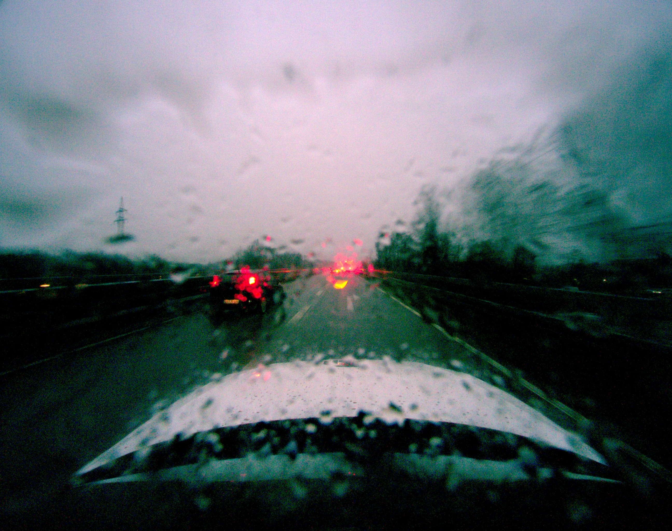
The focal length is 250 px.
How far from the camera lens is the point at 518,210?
11.5 metres

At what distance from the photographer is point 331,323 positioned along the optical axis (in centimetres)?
665

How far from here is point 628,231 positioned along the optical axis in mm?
6629

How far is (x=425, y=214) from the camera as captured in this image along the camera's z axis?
62.6ft

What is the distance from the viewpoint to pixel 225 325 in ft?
21.3

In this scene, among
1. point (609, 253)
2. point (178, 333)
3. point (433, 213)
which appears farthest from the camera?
point (433, 213)

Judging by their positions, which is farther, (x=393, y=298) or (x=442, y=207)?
(x=442, y=207)

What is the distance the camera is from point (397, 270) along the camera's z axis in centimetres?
3290

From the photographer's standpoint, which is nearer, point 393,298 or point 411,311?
point 411,311

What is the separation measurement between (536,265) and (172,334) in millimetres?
13559

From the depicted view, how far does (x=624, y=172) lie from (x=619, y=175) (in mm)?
274

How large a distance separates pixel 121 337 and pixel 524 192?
46.5 feet

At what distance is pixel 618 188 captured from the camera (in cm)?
716

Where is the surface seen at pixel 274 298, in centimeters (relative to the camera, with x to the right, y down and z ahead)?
(-252, 128, 956)

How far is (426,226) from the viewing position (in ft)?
67.0

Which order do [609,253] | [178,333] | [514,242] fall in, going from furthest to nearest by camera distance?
[514,242]
[609,253]
[178,333]

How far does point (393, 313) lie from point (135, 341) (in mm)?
6455

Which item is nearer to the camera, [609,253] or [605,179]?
[609,253]

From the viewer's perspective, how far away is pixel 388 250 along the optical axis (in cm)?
4198

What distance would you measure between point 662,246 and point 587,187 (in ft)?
7.48

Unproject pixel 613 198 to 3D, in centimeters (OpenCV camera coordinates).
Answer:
(801, -190, 739)

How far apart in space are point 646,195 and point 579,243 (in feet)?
5.84

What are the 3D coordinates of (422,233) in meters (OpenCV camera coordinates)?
(6.90, -2.52, 21.26)
